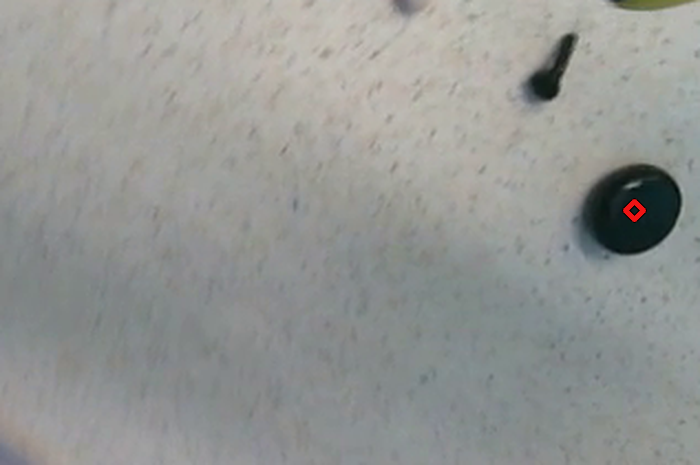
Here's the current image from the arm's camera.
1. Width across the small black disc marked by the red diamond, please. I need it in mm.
Roughly 48 millimetres.
